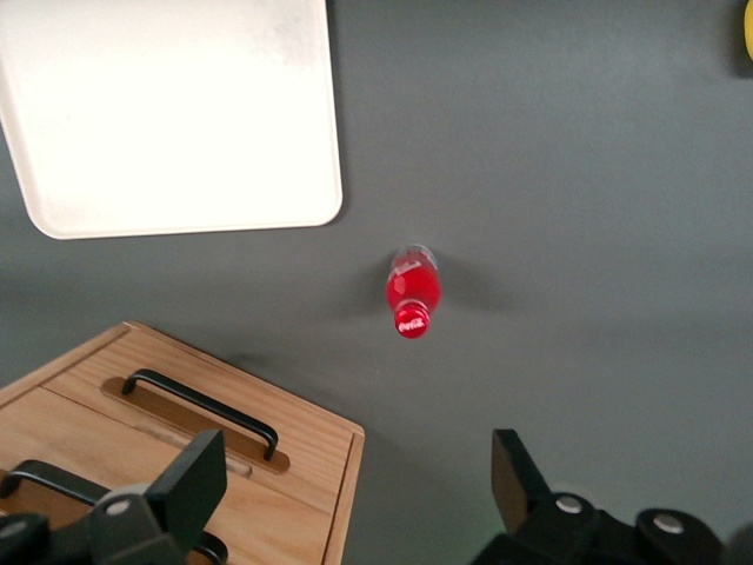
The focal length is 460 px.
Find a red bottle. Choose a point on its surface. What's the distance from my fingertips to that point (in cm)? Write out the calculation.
Where the fingertips would meet: pixel (353, 439), depth ≈ 15.5 cm
Red bottle: pixel (414, 291), depth ≈ 40.4 cm
Ahead = object depth - fingertip depth = 40.4 - 15.5 = 24.9 cm
Right of the fingertips ≈ 3.9 cm
Down from the fingertips ≈ -4.6 cm
Distance = √(ahead² + right² + down²) = √(24.9² + 3.9² + (-4.6)²) = 25.6 cm
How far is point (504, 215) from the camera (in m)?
0.512
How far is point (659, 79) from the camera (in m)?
0.463
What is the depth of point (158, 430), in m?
0.430
